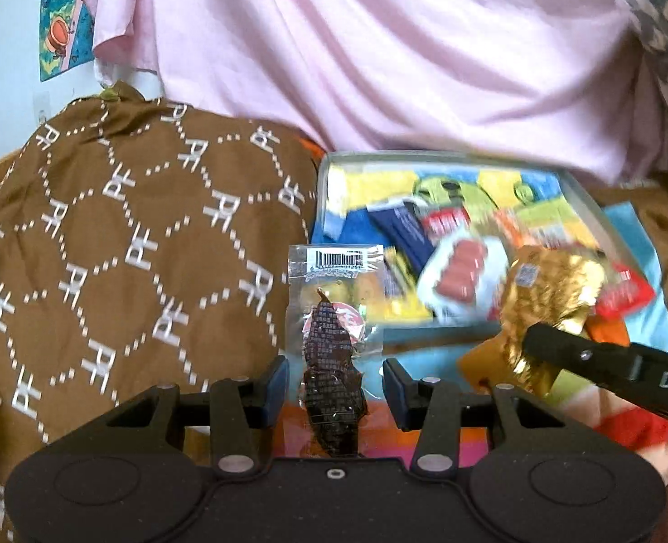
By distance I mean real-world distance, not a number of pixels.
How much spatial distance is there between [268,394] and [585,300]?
0.185m

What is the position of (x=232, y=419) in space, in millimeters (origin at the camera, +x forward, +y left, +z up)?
(77, 26, -37)

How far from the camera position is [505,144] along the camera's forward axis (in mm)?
390

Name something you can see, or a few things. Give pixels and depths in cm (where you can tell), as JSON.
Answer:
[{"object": "dark dried snack", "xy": [332, 335], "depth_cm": 15.3}, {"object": "pink garment", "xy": [378, 63], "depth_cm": 36.8}, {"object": "shallow clear tray", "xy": [423, 158]}]

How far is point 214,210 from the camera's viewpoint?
0.854ft

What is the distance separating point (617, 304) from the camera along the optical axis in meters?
0.226

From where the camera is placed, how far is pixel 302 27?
350 millimetres

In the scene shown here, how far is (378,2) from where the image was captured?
0.337 meters

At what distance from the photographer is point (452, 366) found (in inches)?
9.90

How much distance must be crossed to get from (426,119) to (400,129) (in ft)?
0.118

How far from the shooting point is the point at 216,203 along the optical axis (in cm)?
26.4

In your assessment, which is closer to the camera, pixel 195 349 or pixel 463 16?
pixel 195 349

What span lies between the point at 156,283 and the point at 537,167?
0.483m

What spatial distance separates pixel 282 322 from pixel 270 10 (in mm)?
360

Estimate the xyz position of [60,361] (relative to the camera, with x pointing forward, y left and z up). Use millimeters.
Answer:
(191, 211, -66)

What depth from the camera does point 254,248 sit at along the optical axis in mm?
260

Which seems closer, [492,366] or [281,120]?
[492,366]

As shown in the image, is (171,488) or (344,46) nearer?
(171,488)
